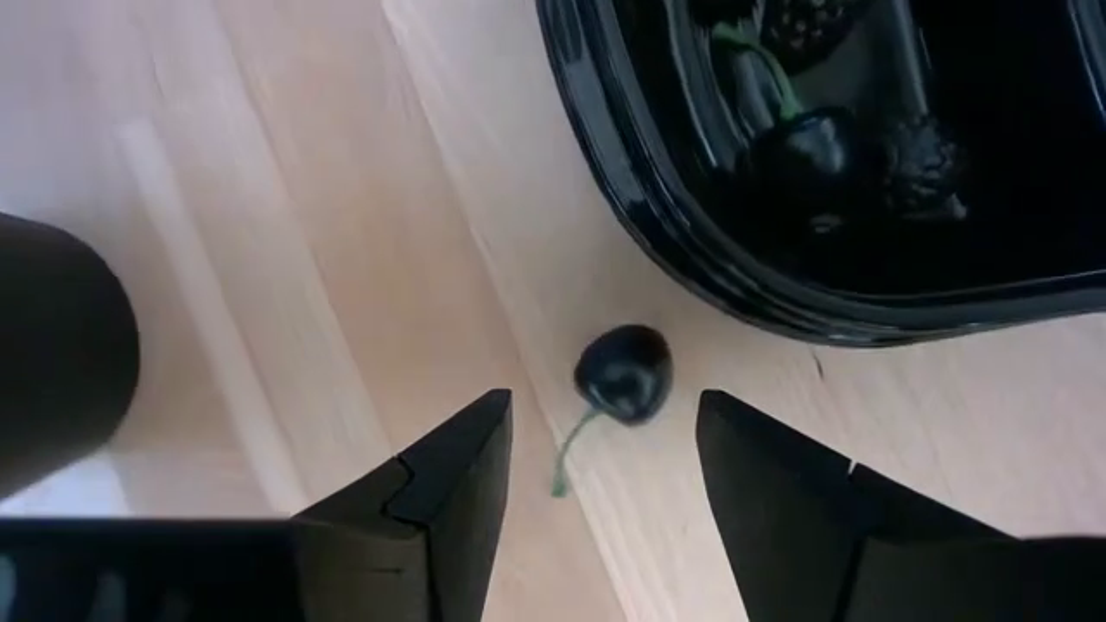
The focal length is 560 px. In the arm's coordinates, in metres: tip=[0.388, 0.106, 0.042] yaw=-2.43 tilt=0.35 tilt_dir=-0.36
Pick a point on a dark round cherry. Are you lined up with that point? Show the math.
Dark round cherry: at (624, 368)
Where the gripper would land: (622, 384)
Offset right in the image ~ 0.001 m
Offset up in the image ~ 0.004 m
Image right, in the arm's axes = (cos(yaw), sin(yaw)) = (cos(-2.43), sin(-2.43)) = (-0.757, -0.653)
Image up, in the arm's axes = (-sin(yaw), cos(yaw)) = (0.653, -0.757)
Move = offset right * image right + offset up * image up = 0.001 * (-0.757, -0.653) + 0.004 * (0.653, -0.757) = (0.002, -0.004) m
New position = tip + move = (0.388, 0.106) + (0.002, -0.004) = (0.390, 0.102) m
Distance to move = sqrt(0.002**2 + (-0.004)**2) = 0.004 m
Lined up (within 0.02 m)? 0.004 < 0.02, so yes
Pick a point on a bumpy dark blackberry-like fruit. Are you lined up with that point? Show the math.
Bumpy dark blackberry-like fruit: at (923, 171)
Where the gripper would land: (622, 384)
Offset right in the image ~ 0.069 m
Offset up in the image ~ 0.051 m
Image right, in the arm's axes = (cos(yaw), sin(yaw)) = (cos(-2.43), sin(-2.43)) = (-0.757, -0.653)
Image up, in the arm's axes = (-sin(yaw), cos(yaw)) = (0.653, -0.757)
Move = offset right * image right + offset up * image up = 0.069 * (-0.757, -0.653) + 0.051 * (0.653, -0.757) = (-0.019, -0.084) m
New position = tip + move = (0.388, 0.106) + (-0.019, -0.084) = (0.369, 0.022) m
Distance to move = sqrt((-0.019)**2 + (-0.084)**2) = 0.086 m
Lined up (within 0.02 m)? 0.086 >= 0.02, so no
